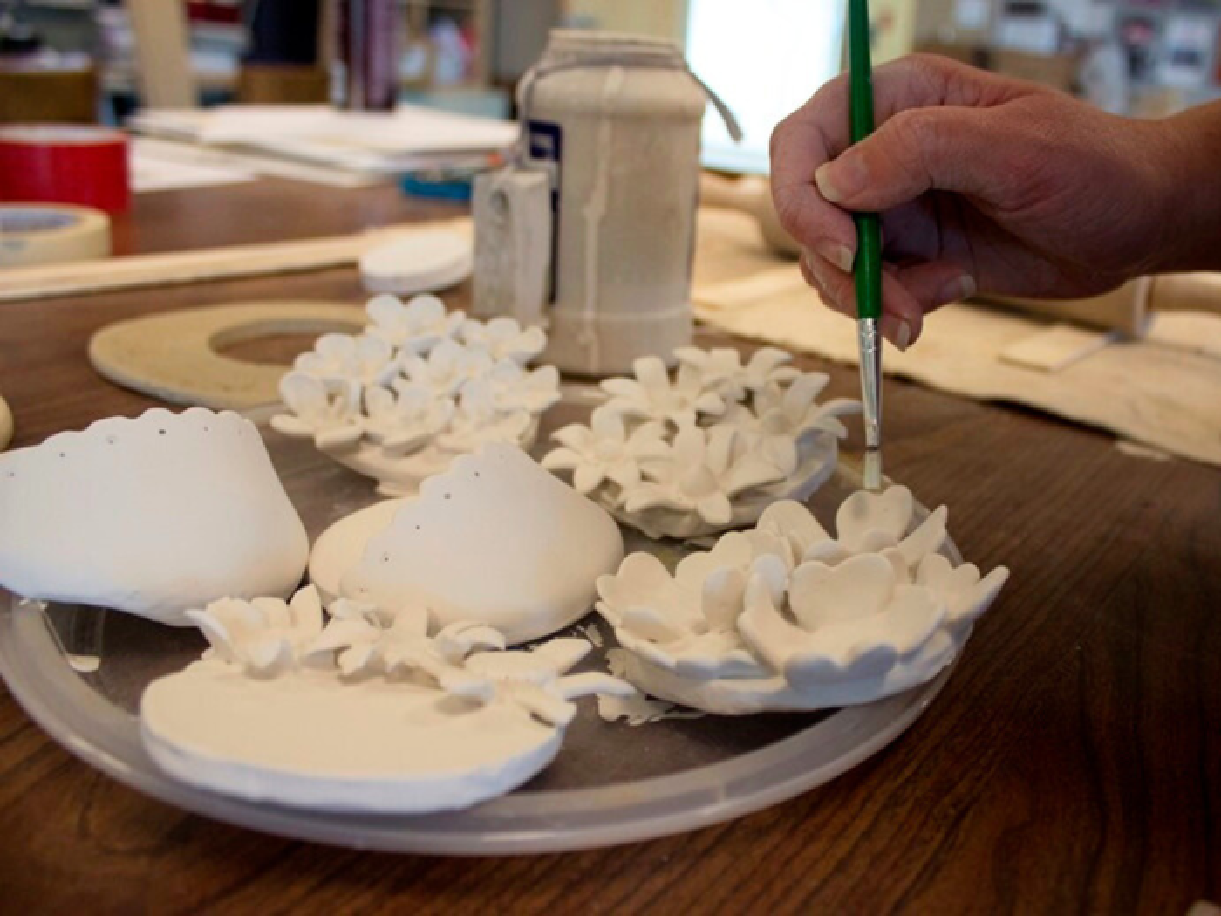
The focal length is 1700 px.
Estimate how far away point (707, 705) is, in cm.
41.3
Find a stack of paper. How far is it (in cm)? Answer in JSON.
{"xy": [337, 133], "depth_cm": 119.7}
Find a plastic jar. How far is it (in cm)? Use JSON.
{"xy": [616, 194], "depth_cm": 64.5}
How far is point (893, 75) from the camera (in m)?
0.571
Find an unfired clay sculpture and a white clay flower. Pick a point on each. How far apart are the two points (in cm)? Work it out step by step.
Unfired clay sculpture: at (360, 707), depth ~ 39.0 cm
White clay flower: at (799, 609), depth ~ 42.1 cm
Gap across the image ~ 10.6 cm
Depth gap = 42.1 - 39.0 = 3.1 cm
Total distance = sqrt(gap across the image**2 + depth gap**2) = sqrt(10.6**2 + 3.1**2) = 11.0 cm
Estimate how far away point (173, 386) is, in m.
0.602
